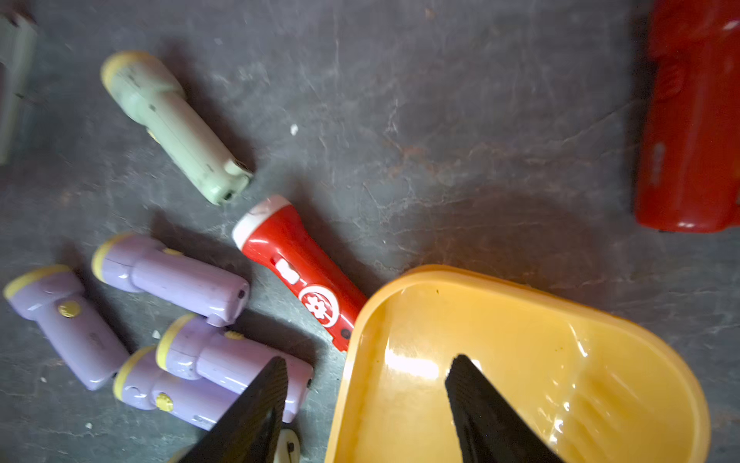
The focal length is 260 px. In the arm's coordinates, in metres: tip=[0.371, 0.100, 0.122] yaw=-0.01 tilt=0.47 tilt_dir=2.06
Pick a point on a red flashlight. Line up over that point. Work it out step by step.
Red flashlight: pixel (271, 237)
Where the gripper would land: (399, 290)
Gap right in the image ≈ -0.084 m
Gap up in the image ≈ 0.039 m
Image right, in the arm's axes = (cos(yaw), sin(yaw)) = (cos(-0.01), sin(-0.01)) = (1.000, -0.010)
Image up, in the arm's axes = (-sin(yaw), cos(yaw)) = (0.010, 1.000)
Move = gap right × image right + gap up × image up = -0.084 × (1.000, -0.010) + 0.039 × (0.010, 1.000) = (-0.084, 0.040) m
New position = tip + move = (0.371, 0.100) + (-0.084, 0.040) = (0.287, 0.140) m
Distance to move = √((-0.084)² + 0.040²) = 0.093 m
Already lined up (within 0.02 m)? 0.093 ≥ 0.02, so no
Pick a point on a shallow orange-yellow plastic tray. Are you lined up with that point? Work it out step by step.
Shallow orange-yellow plastic tray: pixel (602, 389)
Where the gripper would land: (399, 290)
Gap right in the image ≈ 0.128 m
Gap up in the image ≈ -0.047 m
Image right, in the arm's axes = (cos(yaw), sin(yaw)) = (cos(-0.01), sin(-0.01)) = (1.000, -0.010)
Image up, in the arm's axes = (-sin(yaw), cos(yaw)) = (0.010, 1.000)
Move = gap right × image right + gap up × image up = 0.128 × (1.000, -0.010) + (-0.047) × (0.010, 1.000) = (0.128, -0.048) m
New position = tip + move = (0.371, 0.100) + (0.128, -0.048) = (0.499, 0.052) m
Distance to move = √(0.128² + (-0.048)²) = 0.137 m
Lined up (within 0.02 m)? 0.137 ≥ 0.02, so no
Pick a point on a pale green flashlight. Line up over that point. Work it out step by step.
Pale green flashlight: pixel (142, 85)
Where the gripper would land: (399, 290)
Gap right in the image ≈ -0.187 m
Gap up in the image ≈ 0.141 m
Image right, in the arm's axes = (cos(yaw), sin(yaw)) = (cos(-0.01), sin(-0.01)) = (1.000, -0.010)
Image up, in the arm's axes = (-sin(yaw), cos(yaw)) = (0.010, 1.000)
Move = gap right × image right + gap up × image up = -0.187 × (1.000, -0.010) + 0.141 × (0.010, 1.000) = (-0.186, 0.143) m
New position = tip + move = (0.371, 0.100) + (-0.186, 0.143) = (0.185, 0.243) m
Distance to move = √((-0.186)² + 0.143²) = 0.235 m
Already lined up (within 0.02 m)? 0.235 ≥ 0.02, so no
